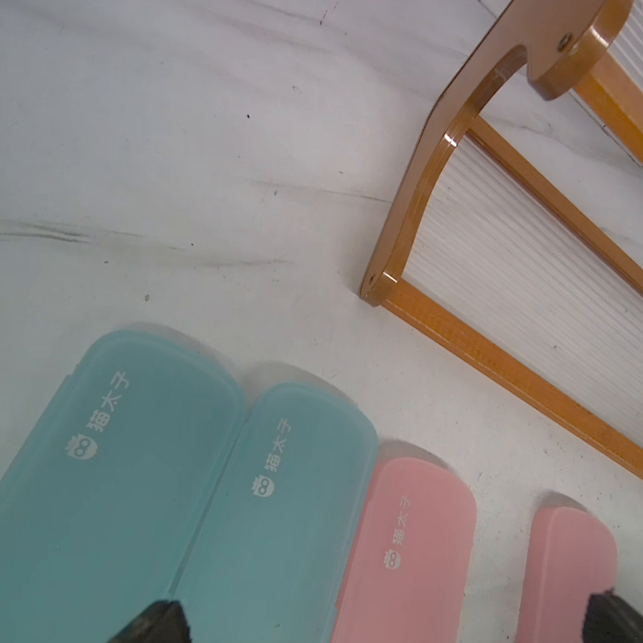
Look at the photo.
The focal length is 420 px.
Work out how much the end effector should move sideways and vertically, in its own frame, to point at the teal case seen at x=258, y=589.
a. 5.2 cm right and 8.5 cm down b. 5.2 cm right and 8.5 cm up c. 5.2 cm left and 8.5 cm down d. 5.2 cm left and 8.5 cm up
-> c
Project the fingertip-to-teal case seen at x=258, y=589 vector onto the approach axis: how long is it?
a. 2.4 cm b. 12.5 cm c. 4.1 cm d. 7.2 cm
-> d
